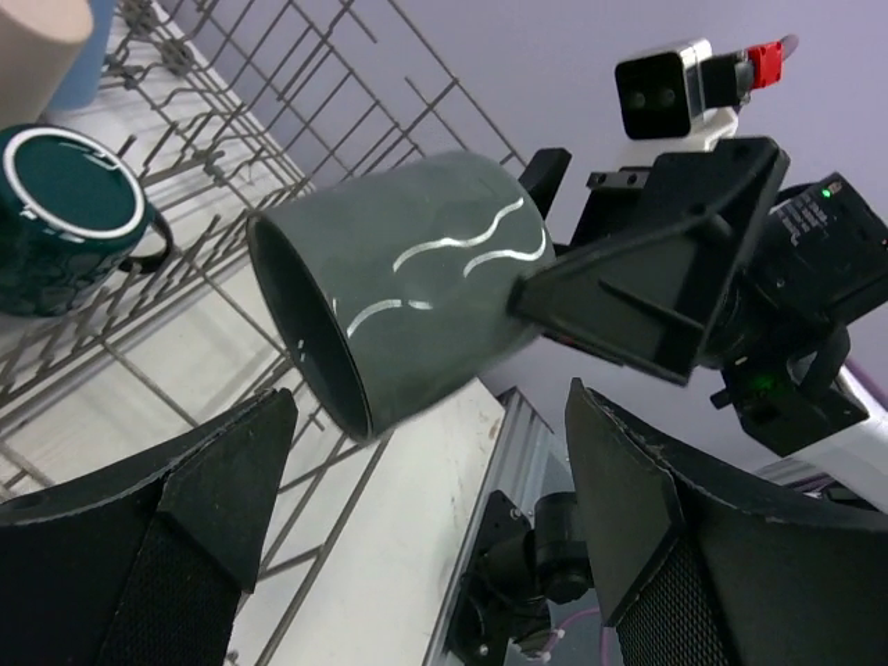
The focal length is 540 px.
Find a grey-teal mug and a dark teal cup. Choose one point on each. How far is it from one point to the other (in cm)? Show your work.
Grey-teal mug: pixel (390, 271), depth: about 17.3 cm
Dark teal cup: pixel (75, 208), depth: about 29.0 cm
Gap in the image plane: about 19.1 cm
Depth gap = 29.0 - 17.3 = 11.7 cm
Straight-line distance = sqrt(gap in the image plane^2 + depth gap^2) = sqrt(19.1^2 + 11.7^2) = 22.4 cm
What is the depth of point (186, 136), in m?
0.516
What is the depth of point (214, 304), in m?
0.487
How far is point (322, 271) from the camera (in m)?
0.168
